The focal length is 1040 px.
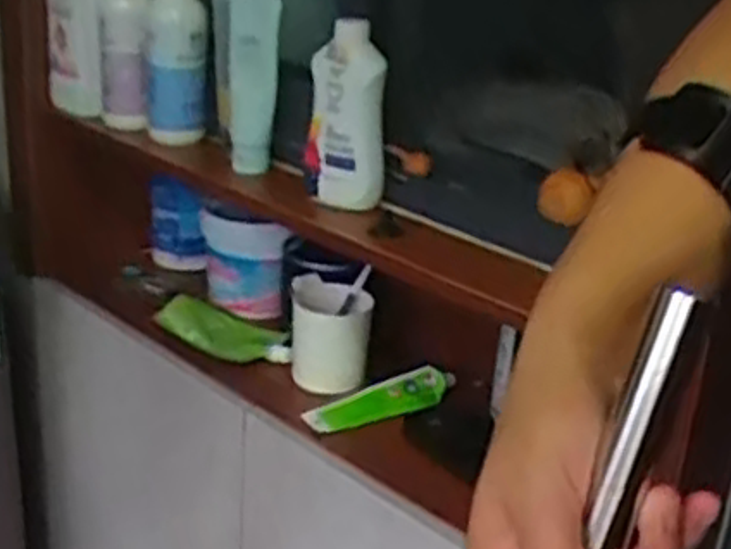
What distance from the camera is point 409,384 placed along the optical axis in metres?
1.078

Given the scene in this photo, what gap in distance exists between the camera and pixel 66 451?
1.318 m

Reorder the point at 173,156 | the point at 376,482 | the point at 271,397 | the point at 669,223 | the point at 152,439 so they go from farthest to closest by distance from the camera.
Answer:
1. the point at 152,439
2. the point at 173,156
3. the point at 271,397
4. the point at 376,482
5. the point at 669,223

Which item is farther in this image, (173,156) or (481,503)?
(173,156)

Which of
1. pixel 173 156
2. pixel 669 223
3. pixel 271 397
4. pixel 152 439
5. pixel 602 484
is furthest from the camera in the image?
pixel 152 439

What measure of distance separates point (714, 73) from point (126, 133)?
0.799m

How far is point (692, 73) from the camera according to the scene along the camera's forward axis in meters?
0.450

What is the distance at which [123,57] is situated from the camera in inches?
44.94

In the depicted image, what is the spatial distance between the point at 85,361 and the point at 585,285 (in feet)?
2.943

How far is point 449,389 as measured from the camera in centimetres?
108.6

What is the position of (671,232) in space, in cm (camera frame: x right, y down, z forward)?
(12.3, -1.7, 41.7)

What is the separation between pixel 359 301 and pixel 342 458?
189 millimetres

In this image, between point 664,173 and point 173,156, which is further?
point 173,156

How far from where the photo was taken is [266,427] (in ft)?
3.356

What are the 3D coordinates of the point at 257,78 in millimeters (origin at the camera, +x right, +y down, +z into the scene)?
(-107, -195, 1034)

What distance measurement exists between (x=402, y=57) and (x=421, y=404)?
0.349 meters

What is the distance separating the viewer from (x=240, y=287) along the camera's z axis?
123.7 centimetres

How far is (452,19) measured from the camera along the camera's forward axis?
3.447 ft

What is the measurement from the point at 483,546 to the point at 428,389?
2.315 feet

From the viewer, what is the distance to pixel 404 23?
0.963m

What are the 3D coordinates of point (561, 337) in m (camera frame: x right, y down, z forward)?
(0.076, 0.024, 0.402)

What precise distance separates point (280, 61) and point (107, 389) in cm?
44.8
